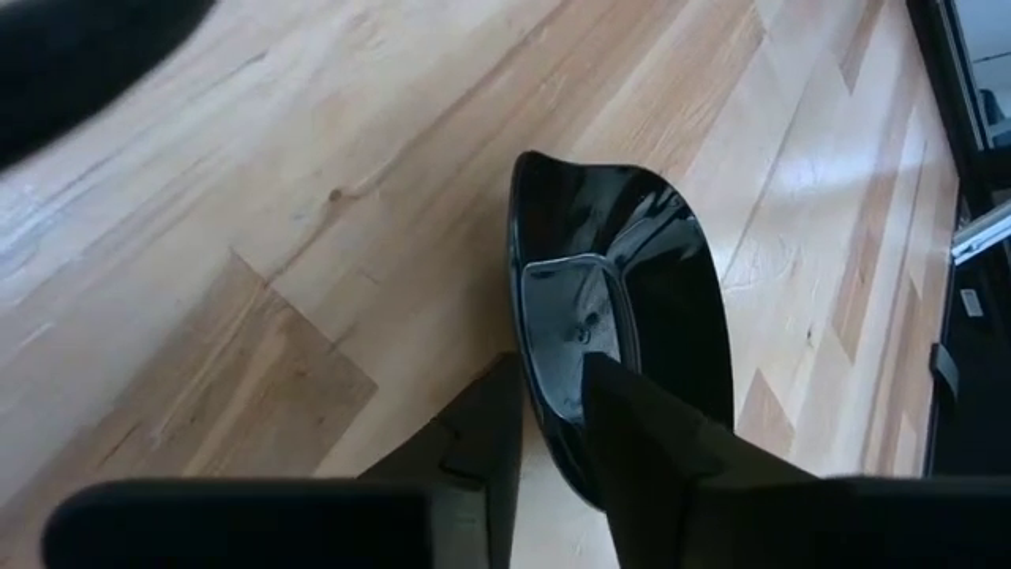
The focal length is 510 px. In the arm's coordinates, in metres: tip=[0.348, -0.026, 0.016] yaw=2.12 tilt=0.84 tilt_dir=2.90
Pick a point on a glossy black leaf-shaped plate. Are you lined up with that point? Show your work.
Glossy black leaf-shaped plate: pixel (612, 271)
Spot straight below the gripper: (484, 381)
Gap right in the image ≈ 0.033 m
Gap up in the image ≈ 0.031 m
Image right, in the arm's axes = (cos(yaw), sin(yaw)) = (cos(2.12), sin(2.12)) = (-0.522, 0.853)
Image up, in the arm's axes = (-sin(yaw), cos(yaw)) = (-0.853, -0.522)
Move = gap right · image right + gap up · image up = 0.033 · (-0.522, 0.853) + 0.031 · (-0.853, -0.522) = (-0.044, 0.012) m
Goal = tip + move = (0.348, -0.026) + (-0.044, 0.012) = (0.304, -0.014) m
Distance to move = √((-0.044)² + 0.012²) = 0.046 m
Lined up (within 0.02 m)? 0.046 ≥ 0.02, so no
